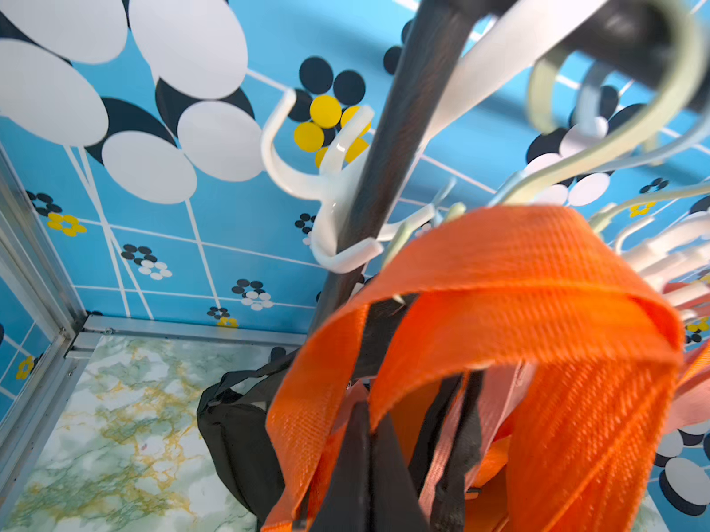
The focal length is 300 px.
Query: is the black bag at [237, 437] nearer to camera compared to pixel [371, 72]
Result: no
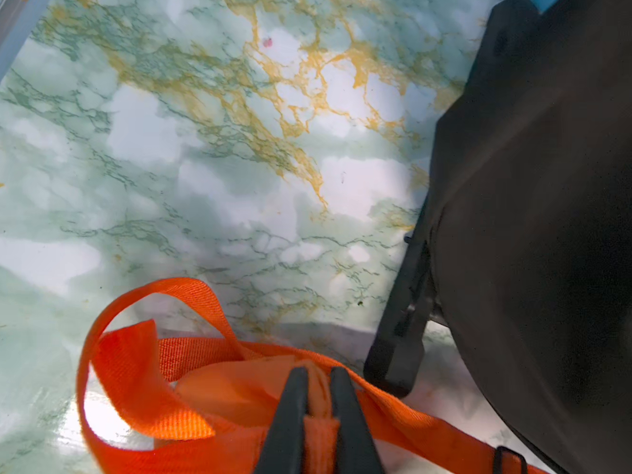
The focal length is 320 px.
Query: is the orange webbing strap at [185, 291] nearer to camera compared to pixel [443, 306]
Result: yes
